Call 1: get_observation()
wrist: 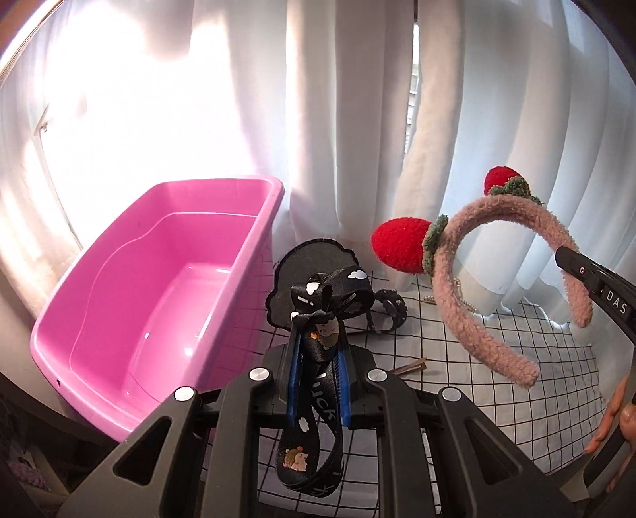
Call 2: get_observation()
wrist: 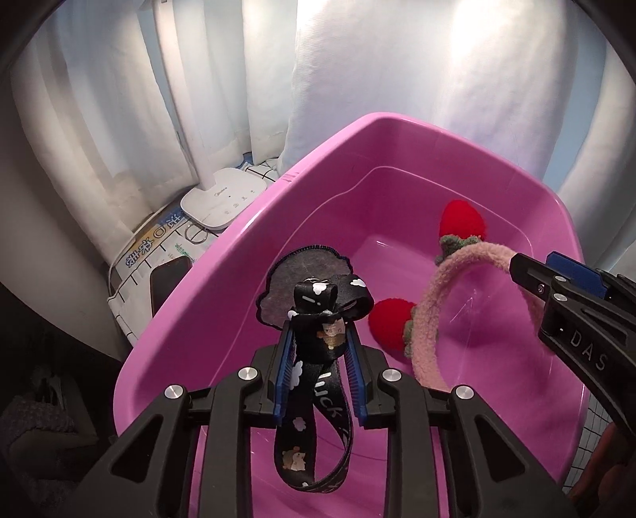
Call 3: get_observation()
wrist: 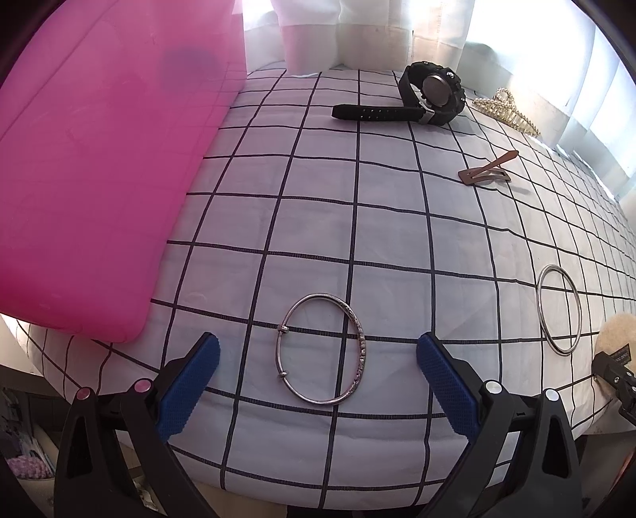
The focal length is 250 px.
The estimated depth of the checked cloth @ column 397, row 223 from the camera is 5.5 inches.
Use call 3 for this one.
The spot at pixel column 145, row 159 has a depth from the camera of 3.6 inches.
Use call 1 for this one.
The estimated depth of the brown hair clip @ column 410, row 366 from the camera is 12.8 inches.
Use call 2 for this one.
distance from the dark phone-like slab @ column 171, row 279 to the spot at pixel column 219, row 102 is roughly 12.8 inches
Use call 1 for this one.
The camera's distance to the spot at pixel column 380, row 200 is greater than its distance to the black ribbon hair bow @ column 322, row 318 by 10.3 inches.
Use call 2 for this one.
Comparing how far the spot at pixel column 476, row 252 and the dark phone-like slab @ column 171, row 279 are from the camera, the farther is the dark phone-like slab @ column 171, row 279.
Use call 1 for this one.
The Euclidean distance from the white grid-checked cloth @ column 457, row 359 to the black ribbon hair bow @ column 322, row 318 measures 13.8 inches.
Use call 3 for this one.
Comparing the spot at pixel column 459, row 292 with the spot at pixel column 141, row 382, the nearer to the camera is the spot at pixel column 141, row 382.
